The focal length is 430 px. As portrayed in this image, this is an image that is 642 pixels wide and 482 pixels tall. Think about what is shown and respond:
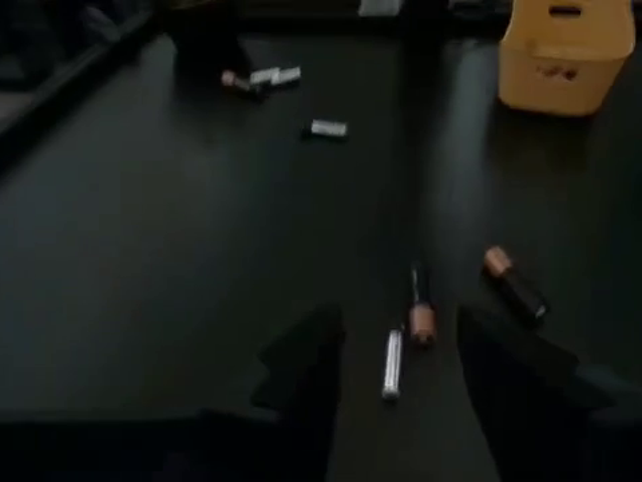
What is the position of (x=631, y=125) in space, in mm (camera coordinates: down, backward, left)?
(-103, -358, -275)

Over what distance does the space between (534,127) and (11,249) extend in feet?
1.390

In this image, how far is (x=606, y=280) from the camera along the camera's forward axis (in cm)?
25.1

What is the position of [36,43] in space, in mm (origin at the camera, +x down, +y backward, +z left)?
(-966, -2238, 1384)

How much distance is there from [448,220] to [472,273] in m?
0.049

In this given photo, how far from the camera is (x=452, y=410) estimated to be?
0.691 feet

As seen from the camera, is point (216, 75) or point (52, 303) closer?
point (52, 303)

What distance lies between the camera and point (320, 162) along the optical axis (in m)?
0.361

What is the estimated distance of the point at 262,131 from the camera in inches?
15.81

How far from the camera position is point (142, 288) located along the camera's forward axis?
287 mm

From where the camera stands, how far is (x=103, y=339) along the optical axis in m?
0.263

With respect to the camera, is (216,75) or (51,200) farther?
(216,75)

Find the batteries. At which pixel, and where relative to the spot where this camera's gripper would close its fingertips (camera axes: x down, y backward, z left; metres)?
[412,322], offset (0.025, -0.128, -0.031)

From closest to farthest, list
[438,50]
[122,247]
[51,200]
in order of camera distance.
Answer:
1. [122,247]
2. [51,200]
3. [438,50]

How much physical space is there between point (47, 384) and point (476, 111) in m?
0.384

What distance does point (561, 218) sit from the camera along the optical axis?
11.43 inches

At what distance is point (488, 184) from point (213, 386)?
0.238m

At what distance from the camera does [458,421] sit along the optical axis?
207mm
